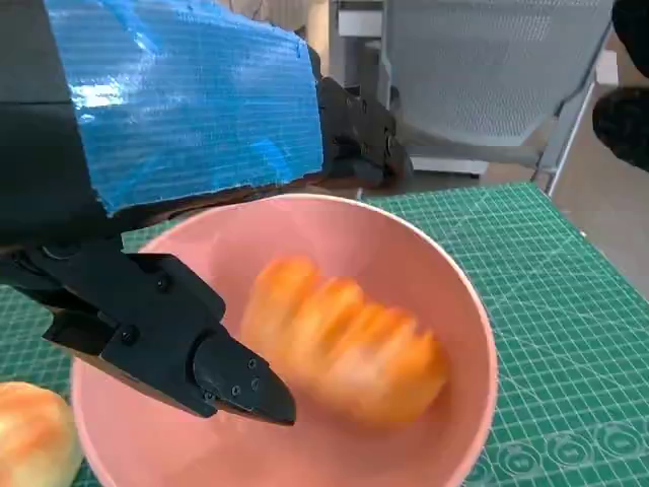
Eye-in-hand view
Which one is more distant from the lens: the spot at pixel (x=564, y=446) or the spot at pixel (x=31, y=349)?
spot at pixel (x=31, y=349)
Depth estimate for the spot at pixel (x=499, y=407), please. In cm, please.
26.5
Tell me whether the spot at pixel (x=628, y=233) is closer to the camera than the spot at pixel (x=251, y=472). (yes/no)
no
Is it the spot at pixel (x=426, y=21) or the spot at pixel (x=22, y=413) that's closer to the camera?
spot at pixel (x=22, y=413)
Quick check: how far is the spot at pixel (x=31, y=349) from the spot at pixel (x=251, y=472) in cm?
20.8
